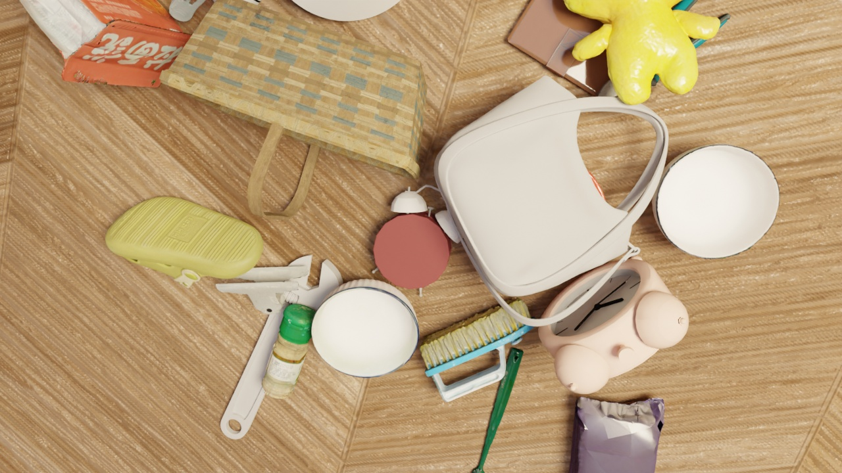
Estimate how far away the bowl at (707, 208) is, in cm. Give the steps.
Edges: (652, 201), (779, 201)
Real size ≈ 12.9 cm
Apparent size = 779 - 652 = 127 px
Focal length ≈ 600 px
Depth = focal length * real size / apparent size = 600 * 12.9 / 127 = 60.9 cm
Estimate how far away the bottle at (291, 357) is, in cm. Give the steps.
Edges: (303, 305), (275, 398)
Real size ≈ 11.4 cm
Apparent size = sqrt((303 - 275)^2 + (398 - 305)^2) = 97 px
Depth = focal length * real size / apparent size = 600 * 11.4 / 97 = 70.5 cm
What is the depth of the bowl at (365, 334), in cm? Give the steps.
Edges: (311, 328), (418, 328)
Real size ≈ 12.2 cm
Apparent size = 418 - 311 = 107 px
Depth = focal length * real size / apparent size = 600 * 12.2 / 107 = 68.4 cm
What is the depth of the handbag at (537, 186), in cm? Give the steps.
Edges: (470, 262), (665, 123)
Real size ≈ 23.5 cm
Apparent size = sqrt((665 - 470)^2 + (262 - 123)^2) = 239 px
Depth = focal length * real size / apparent size = 600 * 23.5 / 239 = 59.0 cm
